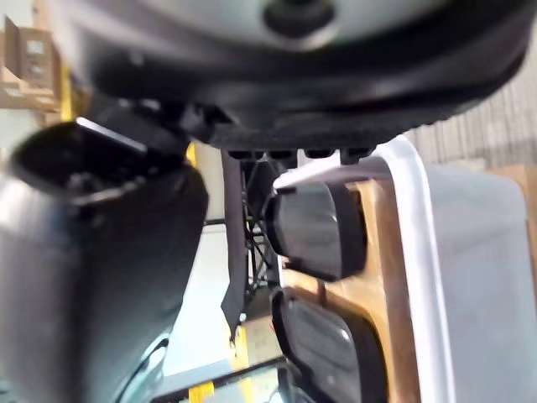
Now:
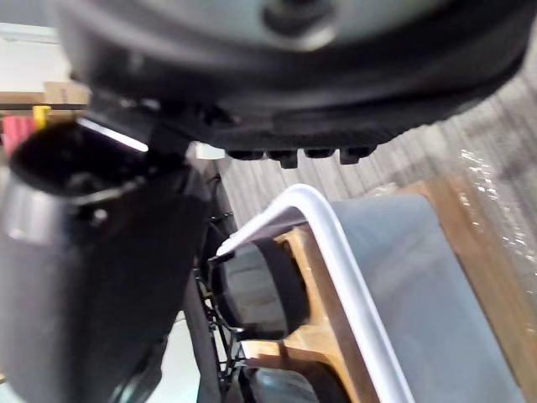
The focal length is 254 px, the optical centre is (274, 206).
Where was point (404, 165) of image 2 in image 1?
[499, 144]
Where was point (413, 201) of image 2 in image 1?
[508, 187]
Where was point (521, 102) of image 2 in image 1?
out of view
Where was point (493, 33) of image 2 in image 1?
on the gripper
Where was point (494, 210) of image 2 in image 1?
out of view
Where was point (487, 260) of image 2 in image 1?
out of view
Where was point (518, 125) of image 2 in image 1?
out of view
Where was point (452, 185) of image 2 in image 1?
out of view
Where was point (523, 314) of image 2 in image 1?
out of view
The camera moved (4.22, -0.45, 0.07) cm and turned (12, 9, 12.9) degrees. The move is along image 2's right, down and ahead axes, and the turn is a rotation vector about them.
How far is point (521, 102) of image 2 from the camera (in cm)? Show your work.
Same point in image 1: out of view, so can't triangulate
Estimated depth ≈ 50.4 cm
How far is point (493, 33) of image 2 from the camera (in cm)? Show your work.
Same point in image 1: it moves with the camera, so can't triangulate
Estimated depth ≈ 4.4 cm
